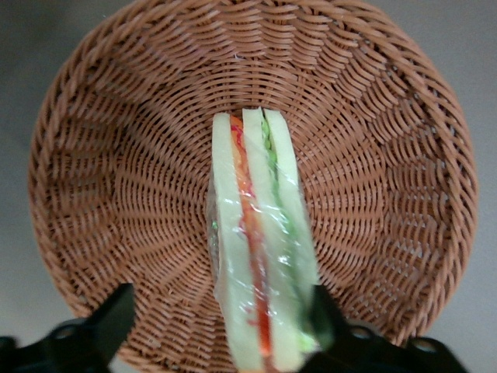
Checking the basket at pixel (102, 193) against the sandwich at pixel (259, 256), the one nearer my gripper is the sandwich.
